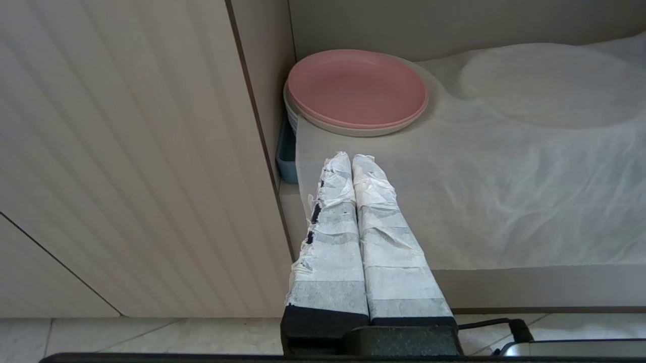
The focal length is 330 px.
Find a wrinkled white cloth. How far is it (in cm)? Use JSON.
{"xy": [521, 192], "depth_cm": 41.8}
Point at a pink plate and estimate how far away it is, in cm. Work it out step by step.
Location: (357, 89)
Opposite edges: (288, 86), (426, 92)
Apparent size = sqrt((426 - 288)^2 + (92 - 86)^2) = 138 px
Physical size: about 19.2 cm
Depth = focal length * physical size / apparent size = 330 * 19.2 / 138 = 45.9 cm
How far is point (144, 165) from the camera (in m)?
0.37
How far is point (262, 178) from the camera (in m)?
0.39
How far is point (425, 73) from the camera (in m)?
0.52
